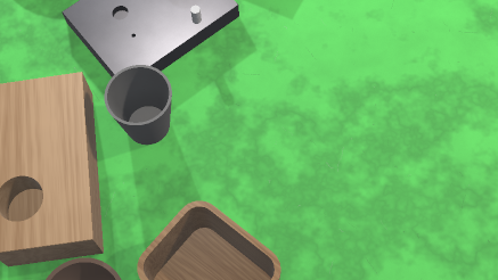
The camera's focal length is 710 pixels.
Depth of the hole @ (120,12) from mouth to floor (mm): 10 millimeters
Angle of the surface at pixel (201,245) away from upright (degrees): 90 degrees
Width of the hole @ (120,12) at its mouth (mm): 20 millimeters
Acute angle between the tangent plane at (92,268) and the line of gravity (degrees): 27 degrees
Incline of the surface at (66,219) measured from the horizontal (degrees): 0 degrees
